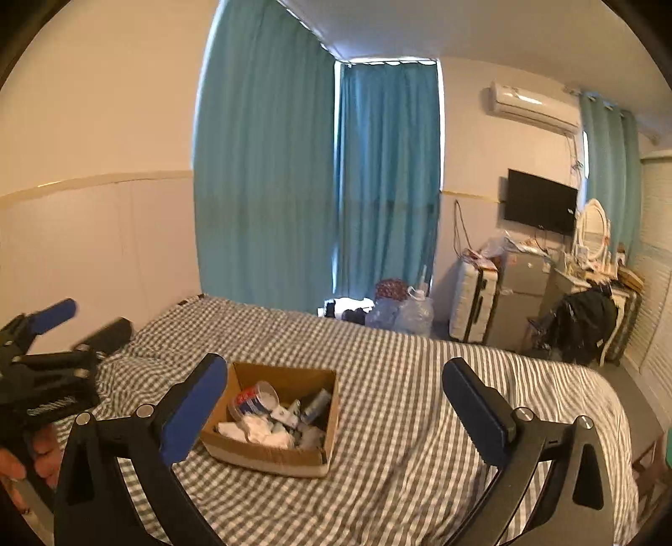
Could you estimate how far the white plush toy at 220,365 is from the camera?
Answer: not found
